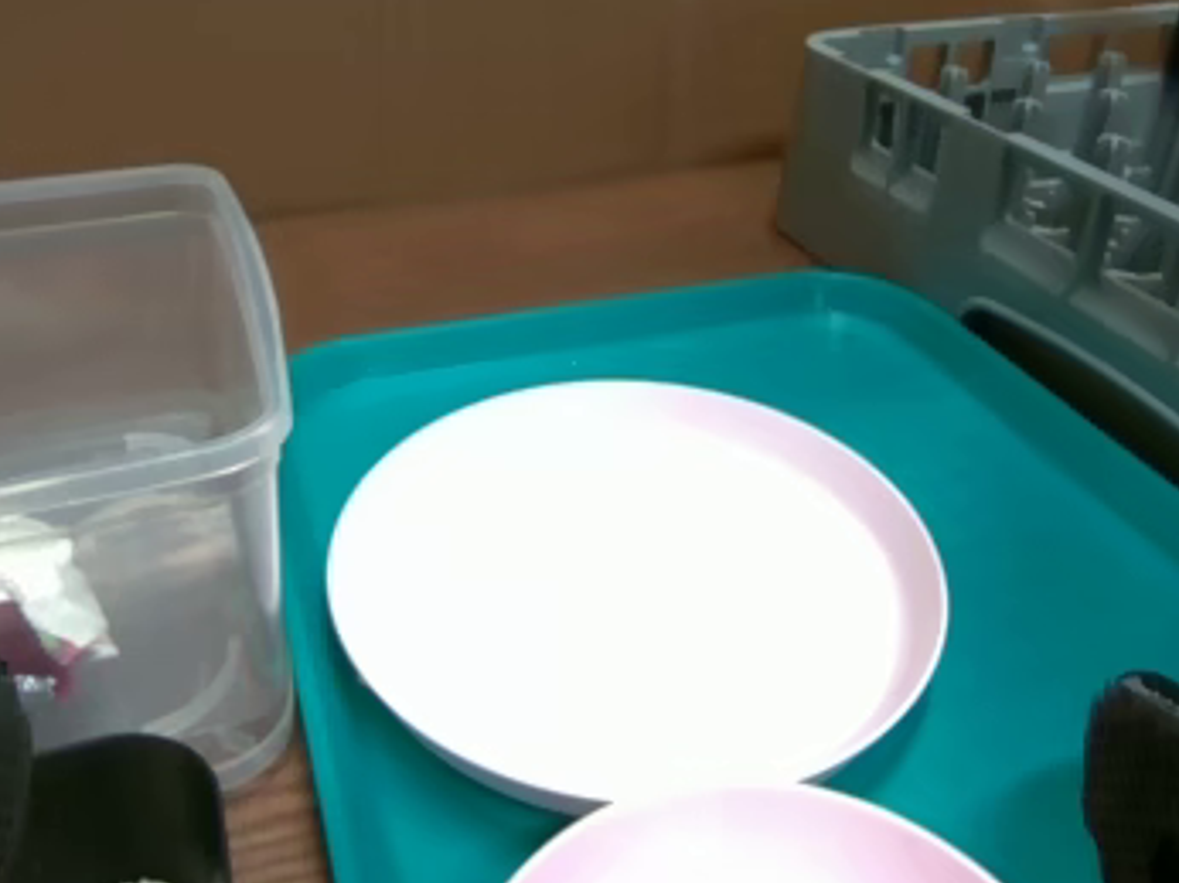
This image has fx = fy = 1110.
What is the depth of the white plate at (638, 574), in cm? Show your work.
Physical size ≈ 18.4 cm
Edges: (339, 629), (930, 548)
Size in the image = sqrt((930 - 339)^2 + (629 - 548)^2) = 597 px
Distance from the camera = focal length * physical size / size in the image = 1110 * 18.4 / 597 = 34.2 cm
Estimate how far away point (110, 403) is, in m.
0.42
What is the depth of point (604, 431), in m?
0.41
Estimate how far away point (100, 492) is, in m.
0.23
